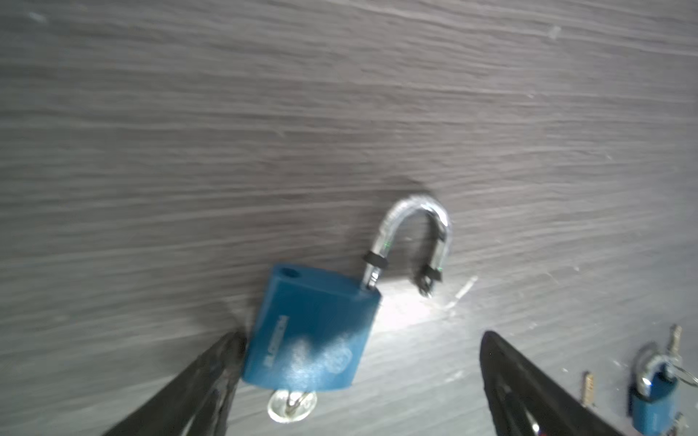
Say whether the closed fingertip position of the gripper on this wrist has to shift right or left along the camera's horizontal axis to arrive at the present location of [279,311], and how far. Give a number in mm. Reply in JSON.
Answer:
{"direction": "left", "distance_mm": 27}

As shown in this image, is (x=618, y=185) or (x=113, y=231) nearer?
(x=113, y=231)

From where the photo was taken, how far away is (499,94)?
0.364ft

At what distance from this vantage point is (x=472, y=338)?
13.5 cm

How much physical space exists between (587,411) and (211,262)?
0.118 meters

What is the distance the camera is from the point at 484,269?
0.420 ft

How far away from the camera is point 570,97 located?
0.124 meters

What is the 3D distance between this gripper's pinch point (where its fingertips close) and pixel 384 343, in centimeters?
3.0

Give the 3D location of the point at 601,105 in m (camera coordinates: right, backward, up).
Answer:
(0.130, -0.131, 0.052)

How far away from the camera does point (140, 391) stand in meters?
0.090

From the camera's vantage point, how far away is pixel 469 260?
0.407 feet

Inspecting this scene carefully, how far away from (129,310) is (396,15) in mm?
138

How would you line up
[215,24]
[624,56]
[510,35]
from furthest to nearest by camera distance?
[624,56]
[510,35]
[215,24]

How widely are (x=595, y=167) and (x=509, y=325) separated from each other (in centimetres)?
9.7

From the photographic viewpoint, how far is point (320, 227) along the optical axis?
0.099 m

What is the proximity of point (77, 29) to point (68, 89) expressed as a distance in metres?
0.016

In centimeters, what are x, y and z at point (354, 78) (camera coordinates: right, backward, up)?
(-0.2, -9.2, 4.6)

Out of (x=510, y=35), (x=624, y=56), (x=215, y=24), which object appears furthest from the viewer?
(x=624, y=56)

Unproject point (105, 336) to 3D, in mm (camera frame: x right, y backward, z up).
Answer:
(-87, -84, -42)

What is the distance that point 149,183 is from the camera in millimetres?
79

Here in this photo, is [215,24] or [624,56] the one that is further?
[624,56]

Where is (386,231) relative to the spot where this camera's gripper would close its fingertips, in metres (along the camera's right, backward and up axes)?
(0.013, -0.012, 0.041)

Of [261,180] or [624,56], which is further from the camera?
[624,56]

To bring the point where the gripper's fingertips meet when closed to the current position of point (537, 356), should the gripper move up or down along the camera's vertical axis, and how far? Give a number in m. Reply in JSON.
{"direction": "down", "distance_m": 0.038}

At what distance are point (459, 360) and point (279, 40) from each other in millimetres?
165

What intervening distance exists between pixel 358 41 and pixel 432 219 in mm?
75

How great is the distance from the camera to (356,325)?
0.094m
